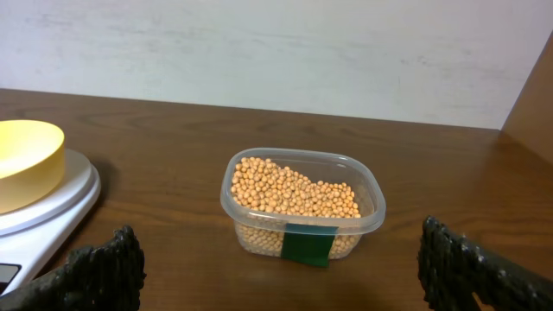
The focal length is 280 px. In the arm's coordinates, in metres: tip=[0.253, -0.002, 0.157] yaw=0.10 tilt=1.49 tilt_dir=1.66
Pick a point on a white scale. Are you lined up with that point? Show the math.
White scale: pixel (37, 225)
Spot straight below the gripper: below the picture
Gap right in the picture ~ -0.218 m
Gap up in the picture ~ 0.133 m
Picture right, in the arm's axes = (cos(yaw), sin(yaw)) = (cos(0.10), sin(0.10)) = (0.995, 0.100)
Picture up, in the arm's axes = (-sin(yaw), cos(yaw)) = (-0.100, 0.995)
Move = gap right * picture right + gap up * picture up = -0.218 * (0.995, 0.100) + 0.133 * (-0.100, 0.995) = (-0.230, 0.111) m
Target = tip + move = (0.253, -0.002) + (-0.230, 0.111) = (0.023, 0.109) m
Distance to move = sqrt((-0.230)**2 + 0.111**2) = 0.255 m
Lined up (within 0.02 m)? 0.255 >= 0.02, so no
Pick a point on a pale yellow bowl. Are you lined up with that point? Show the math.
Pale yellow bowl: pixel (31, 138)
Spot straight below the gripper: below the picture
Gap right in the picture ~ -0.264 m
Gap up in the picture ~ 0.210 m
Picture right, in the arm's axes = (cos(yaw), sin(yaw)) = (cos(0.10), sin(0.10)) = (0.995, 0.100)
Picture up, in the arm's axes = (-sin(yaw), cos(yaw)) = (-0.100, 0.995)
Move = gap right * picture right + gap up * picture up = -0.264 * (0.995, 0.100) + 0.210 * (-0.100, 0.995) = (-0.284, 0.183) m
Target = tip + move = (0.253, -0.002) + (-0.284, 0.183) = (-0.031, 0.181) m
Distance to move = sqrt((-0.284)**2 + 0.183**2) = 0.338 m
Lined up (within 0.02 m)? 0.338 >= 0.02, so no
